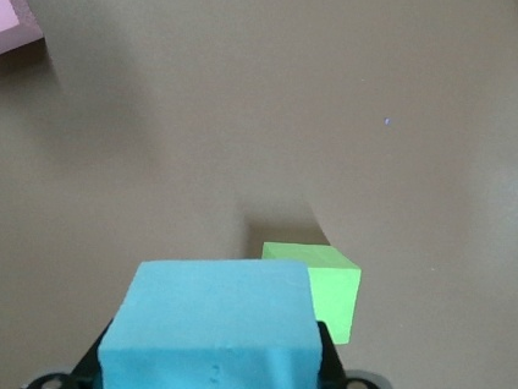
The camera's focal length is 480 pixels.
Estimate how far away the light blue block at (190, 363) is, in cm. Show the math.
True size: about 5.6 cm
Opposite edges: (102, 363), (319, 363)
Size in pixels = 319 - 102 = 217 px
Depth = focal length * true size / size in pixels = 480 * 5.6 / 217 = 12.4 cm
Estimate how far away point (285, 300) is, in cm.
14.4
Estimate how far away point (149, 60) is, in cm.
35.3
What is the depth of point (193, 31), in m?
0.356
